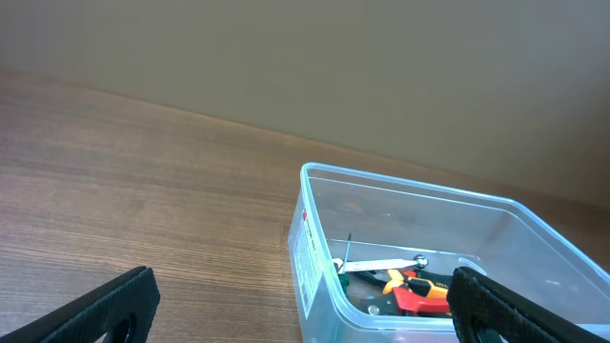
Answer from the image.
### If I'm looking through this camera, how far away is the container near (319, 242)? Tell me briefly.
The container near (319, 242) sits about 229 mm away.

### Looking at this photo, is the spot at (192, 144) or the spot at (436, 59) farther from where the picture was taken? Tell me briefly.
The spot at (436, 59) is further away.

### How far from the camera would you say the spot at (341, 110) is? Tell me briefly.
Somewhere near 618 mm.

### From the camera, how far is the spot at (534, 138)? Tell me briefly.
About 692 mm.

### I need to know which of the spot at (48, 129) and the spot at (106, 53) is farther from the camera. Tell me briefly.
I'd go with the spot at (106, 53).

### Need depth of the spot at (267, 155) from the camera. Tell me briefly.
I'd estimate 526 mm.

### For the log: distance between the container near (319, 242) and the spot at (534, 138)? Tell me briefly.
Approximately 698 mm.

